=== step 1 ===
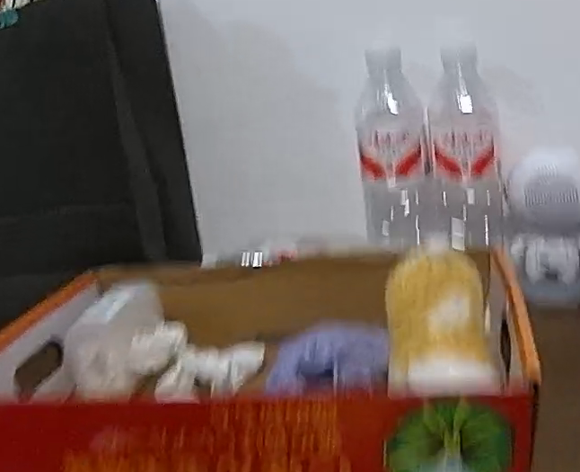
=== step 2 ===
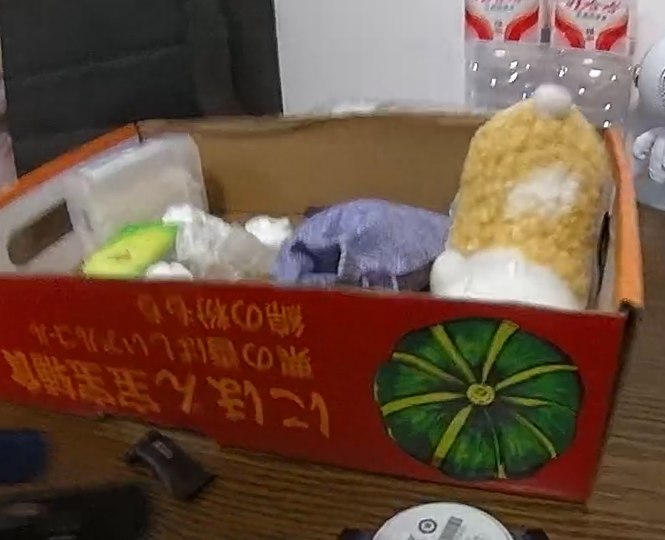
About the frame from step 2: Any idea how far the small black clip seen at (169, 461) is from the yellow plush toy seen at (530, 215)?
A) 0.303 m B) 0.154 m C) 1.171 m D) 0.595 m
B) 0.154 m

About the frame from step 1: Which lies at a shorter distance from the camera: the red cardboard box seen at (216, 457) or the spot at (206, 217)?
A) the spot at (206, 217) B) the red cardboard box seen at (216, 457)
B) the red cardboard box seen at (216, 457)

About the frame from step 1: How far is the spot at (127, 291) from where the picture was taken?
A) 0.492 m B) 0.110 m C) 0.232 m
A) 0.492 m

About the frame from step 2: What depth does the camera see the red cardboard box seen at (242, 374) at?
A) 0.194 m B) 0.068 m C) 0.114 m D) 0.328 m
A) 0.194 m

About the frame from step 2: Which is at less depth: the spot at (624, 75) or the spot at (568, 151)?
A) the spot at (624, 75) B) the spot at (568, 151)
B) the spot at (568, 151)

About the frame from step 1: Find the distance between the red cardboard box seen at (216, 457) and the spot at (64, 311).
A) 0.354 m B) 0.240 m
B) 0.240 m

